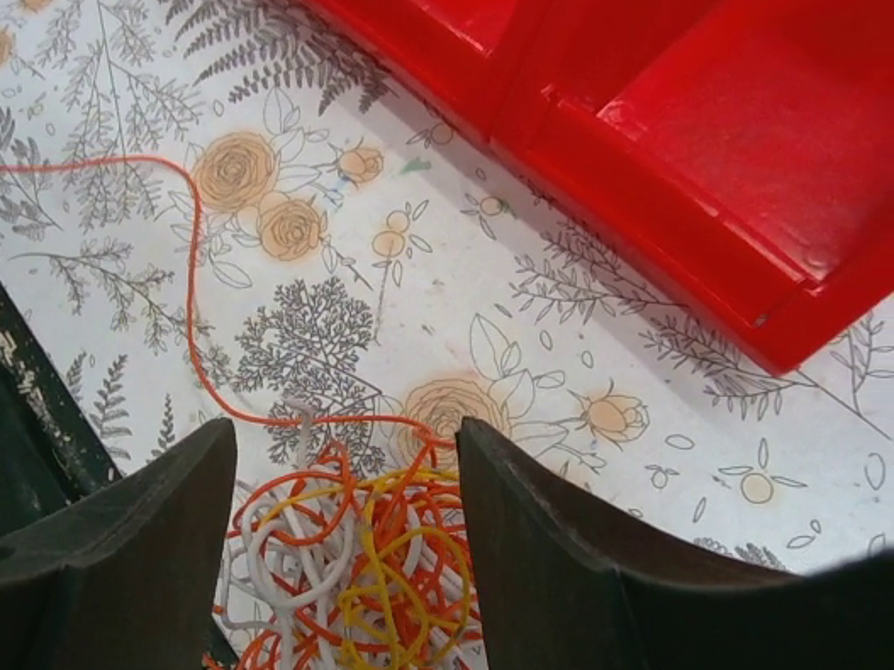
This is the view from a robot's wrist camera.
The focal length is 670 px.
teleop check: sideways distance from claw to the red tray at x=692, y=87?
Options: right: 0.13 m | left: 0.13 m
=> right: 0.13 m
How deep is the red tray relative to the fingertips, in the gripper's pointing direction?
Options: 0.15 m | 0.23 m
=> 0.15 m
